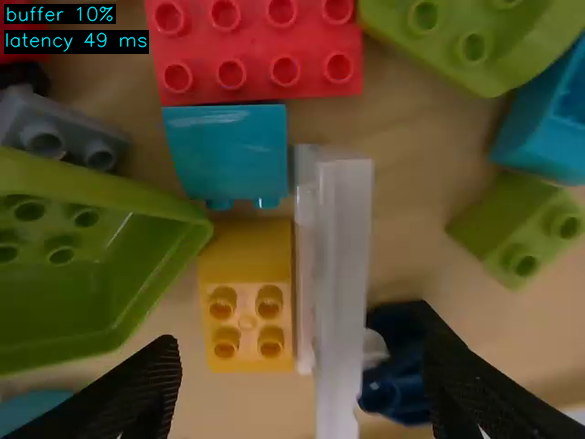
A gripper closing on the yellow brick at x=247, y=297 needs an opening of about 3.1 centimeters.
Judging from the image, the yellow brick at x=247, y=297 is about 5.5 centimeters long.
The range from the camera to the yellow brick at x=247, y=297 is 12.0 centimeters.
